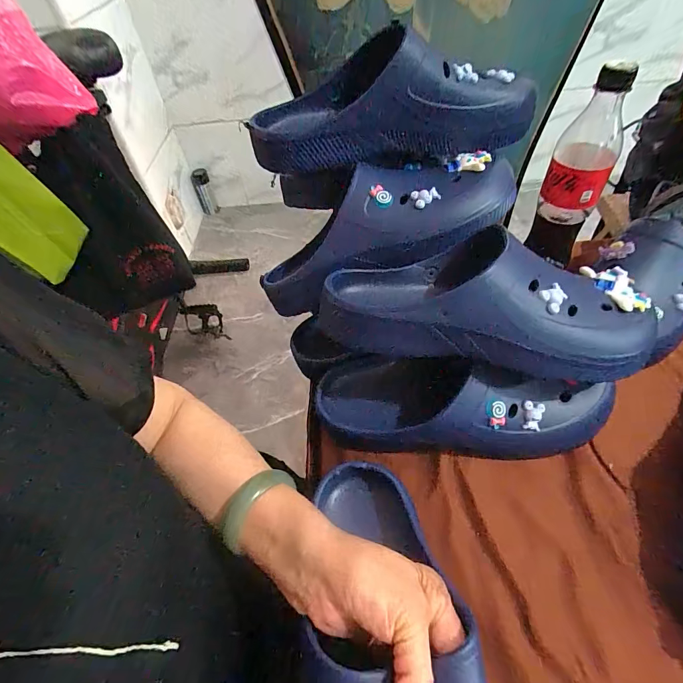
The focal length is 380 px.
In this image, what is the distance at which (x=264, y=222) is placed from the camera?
173.9 cm

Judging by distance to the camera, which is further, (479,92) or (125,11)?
(125,11)

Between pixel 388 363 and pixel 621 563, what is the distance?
0.247m

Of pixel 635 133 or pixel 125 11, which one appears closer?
pixel 635 133

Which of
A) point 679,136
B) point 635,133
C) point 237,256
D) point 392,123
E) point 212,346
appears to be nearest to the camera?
point 392,123

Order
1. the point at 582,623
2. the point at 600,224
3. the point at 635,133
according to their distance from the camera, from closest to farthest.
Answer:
the point at 582,623, the point at 635,133, the point at 600,224

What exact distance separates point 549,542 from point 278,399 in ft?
2.947

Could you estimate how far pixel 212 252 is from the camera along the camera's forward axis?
156.8 cm

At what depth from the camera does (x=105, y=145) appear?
583 mm

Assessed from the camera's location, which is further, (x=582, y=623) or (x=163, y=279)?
(x=163, y=279)

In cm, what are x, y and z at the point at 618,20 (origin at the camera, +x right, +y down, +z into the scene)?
(110.3, -127.5, 150.4)

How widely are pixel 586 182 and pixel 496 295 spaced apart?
0.235 metres

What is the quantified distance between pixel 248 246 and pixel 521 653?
159.6 centimetres

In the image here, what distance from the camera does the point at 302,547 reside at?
0.796ft

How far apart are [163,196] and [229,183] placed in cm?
37.8

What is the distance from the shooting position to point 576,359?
0.294 m

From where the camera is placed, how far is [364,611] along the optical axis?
217 mm

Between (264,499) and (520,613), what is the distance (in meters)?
0.212

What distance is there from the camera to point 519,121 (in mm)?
400

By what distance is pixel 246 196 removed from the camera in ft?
5.924

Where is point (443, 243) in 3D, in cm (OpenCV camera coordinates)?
(9.9, -9.5, 36.7)

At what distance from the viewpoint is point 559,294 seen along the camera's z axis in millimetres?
295

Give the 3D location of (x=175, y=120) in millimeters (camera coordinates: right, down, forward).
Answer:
(-683, -907, 1553)
